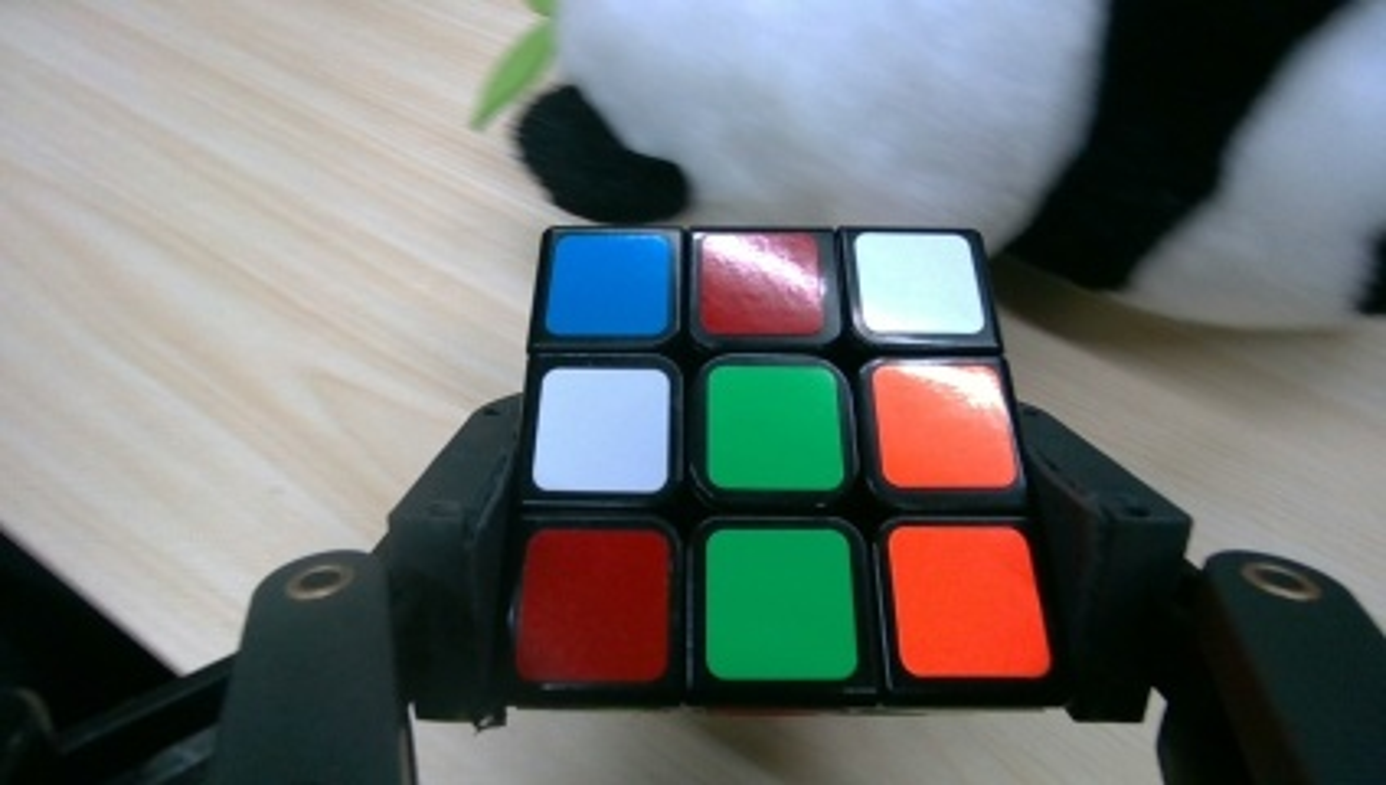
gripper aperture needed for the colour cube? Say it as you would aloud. fifty-two millimetres
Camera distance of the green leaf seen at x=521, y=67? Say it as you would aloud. two hundred thirty-three millimetres
